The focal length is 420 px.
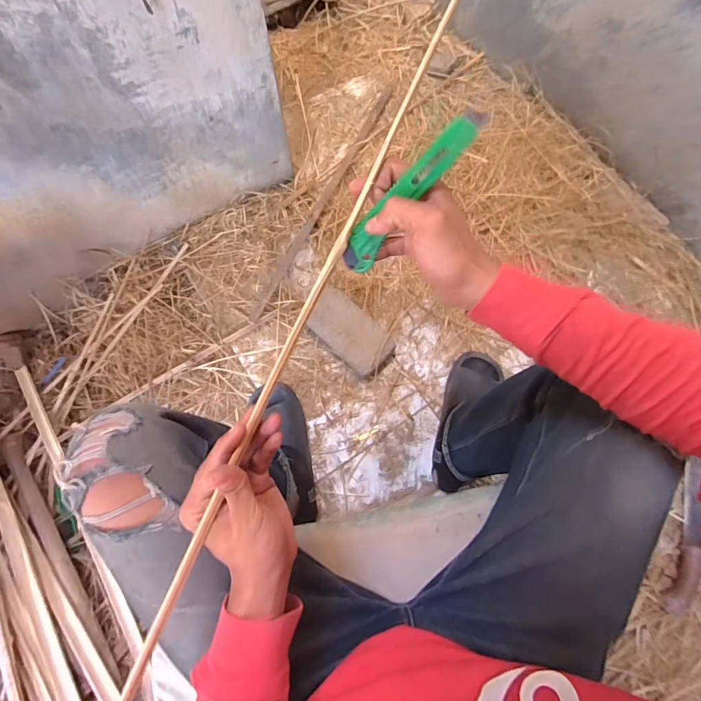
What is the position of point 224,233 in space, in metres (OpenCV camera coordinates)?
(-0.310, -0.291, 1.017)

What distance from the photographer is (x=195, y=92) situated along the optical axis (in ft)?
2.428

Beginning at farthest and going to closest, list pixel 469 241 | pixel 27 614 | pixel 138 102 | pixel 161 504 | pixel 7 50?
pixel 27 614 → pixel 138 102 → pixel 7 50 → pixel 161 504 → pixel 469 241

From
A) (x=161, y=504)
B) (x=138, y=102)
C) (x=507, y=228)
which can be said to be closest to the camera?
(x=161, y=504)

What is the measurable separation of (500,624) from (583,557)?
0.121m

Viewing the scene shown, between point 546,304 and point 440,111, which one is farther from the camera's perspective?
point 440,111

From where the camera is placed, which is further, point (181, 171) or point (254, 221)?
point (254, 221)

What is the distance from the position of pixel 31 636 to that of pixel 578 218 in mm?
1457

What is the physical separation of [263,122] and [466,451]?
78.3cm

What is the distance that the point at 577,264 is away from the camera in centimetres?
101.1

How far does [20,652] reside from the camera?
75.7 cm

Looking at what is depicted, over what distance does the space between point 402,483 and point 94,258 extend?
32.88 inches

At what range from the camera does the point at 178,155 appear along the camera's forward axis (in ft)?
2.710

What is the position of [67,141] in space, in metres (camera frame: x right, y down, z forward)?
(-0.471, -0.351, 0.681)

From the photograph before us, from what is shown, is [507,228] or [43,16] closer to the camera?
[43,16]

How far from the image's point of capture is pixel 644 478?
1.289 feet

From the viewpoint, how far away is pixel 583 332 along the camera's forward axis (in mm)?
317

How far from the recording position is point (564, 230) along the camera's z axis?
3.377ft

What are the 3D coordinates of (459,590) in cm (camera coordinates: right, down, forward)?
(12.4, 27.2, 48.8)

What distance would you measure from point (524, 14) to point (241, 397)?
1.189 meters

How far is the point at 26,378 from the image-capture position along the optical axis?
897mm

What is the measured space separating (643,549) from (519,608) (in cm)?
14.2

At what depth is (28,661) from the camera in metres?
0.755
